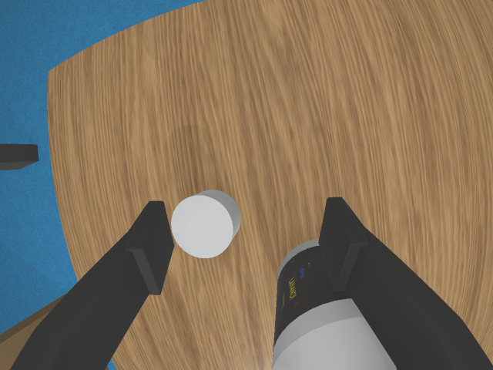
The cylinder - right of the hand or not? Return a boolean. -> False
State the lateral offset of the spot at <273, 176> with respect to the gripper tips. Round it. -> 2 cm to the right
teleop check: sideways distance from claw to the bottle? Round it. -> 3 cm to the right
